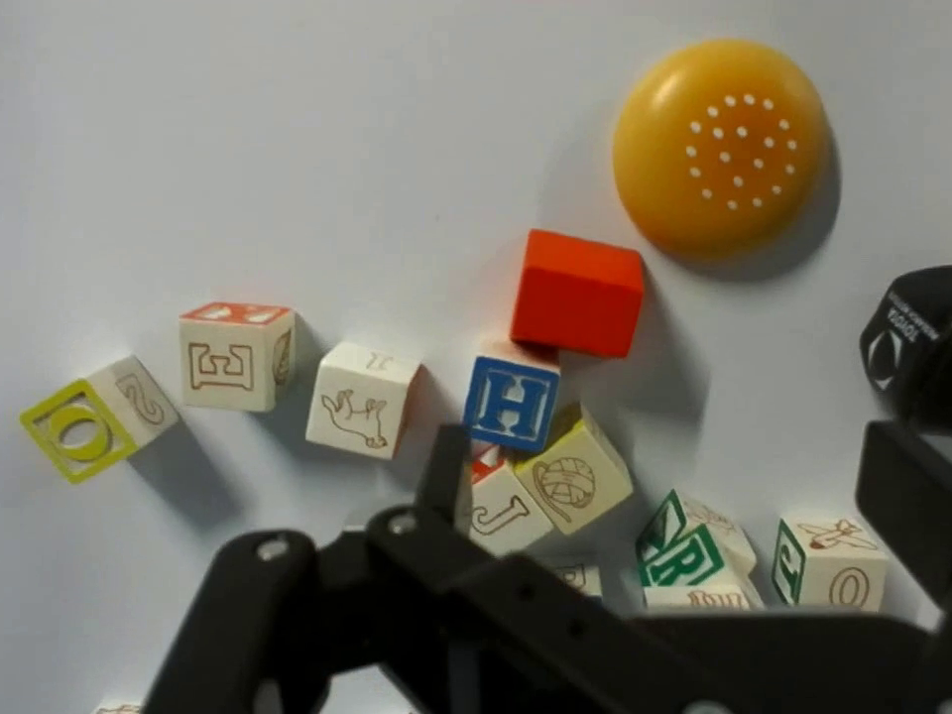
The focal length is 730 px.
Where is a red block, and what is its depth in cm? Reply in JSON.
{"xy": [578, 303], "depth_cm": 23.1}
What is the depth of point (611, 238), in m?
0.257
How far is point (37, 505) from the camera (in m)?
0.290
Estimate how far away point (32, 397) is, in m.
0.277
